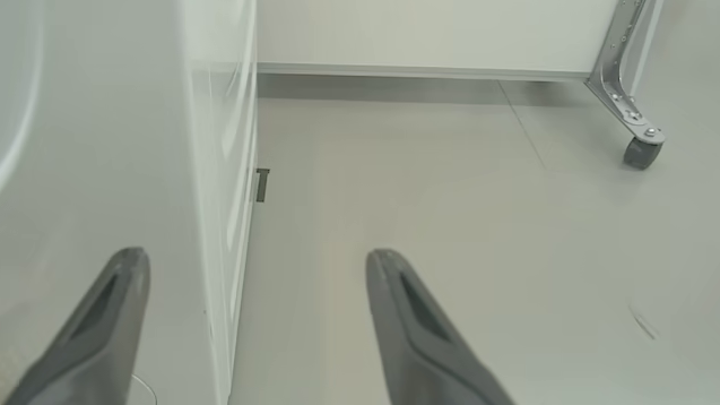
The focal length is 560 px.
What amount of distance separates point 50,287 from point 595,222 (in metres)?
0.72

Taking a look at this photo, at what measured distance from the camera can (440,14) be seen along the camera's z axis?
0.92 metres

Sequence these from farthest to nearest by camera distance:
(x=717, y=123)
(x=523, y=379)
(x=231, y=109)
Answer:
1. (x=717, y=123)
2. (x=523, y=379)
3. (x=231, y=109)

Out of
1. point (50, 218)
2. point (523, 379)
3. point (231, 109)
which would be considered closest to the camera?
point (50, 218)

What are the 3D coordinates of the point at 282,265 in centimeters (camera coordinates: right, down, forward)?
(-9.5, 7.9, 67.3)

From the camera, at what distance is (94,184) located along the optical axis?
0.917 ft

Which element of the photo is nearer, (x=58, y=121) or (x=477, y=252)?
(x=58, y=121)

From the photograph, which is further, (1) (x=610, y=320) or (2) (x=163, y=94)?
(1) (x=610, y=320)

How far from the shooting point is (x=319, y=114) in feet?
3.16

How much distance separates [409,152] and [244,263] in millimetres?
369

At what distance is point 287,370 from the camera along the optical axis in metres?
0.56

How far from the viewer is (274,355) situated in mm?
569

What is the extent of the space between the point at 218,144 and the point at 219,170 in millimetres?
17

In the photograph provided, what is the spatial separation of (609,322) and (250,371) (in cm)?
41.0

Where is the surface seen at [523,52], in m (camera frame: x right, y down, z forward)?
(0.261, -0.243, 0.990)

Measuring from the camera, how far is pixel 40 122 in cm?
25.1

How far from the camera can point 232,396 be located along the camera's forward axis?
1.723ft

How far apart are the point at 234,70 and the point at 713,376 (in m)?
0.58

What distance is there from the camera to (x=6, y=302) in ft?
1.09

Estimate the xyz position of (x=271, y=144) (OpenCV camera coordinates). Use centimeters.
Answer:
(-13.9, -9.0, 87.1)

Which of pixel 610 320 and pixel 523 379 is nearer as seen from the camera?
pixel 523 379

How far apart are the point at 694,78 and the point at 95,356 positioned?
54.33 inches

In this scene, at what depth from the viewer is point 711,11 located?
1.58 meters
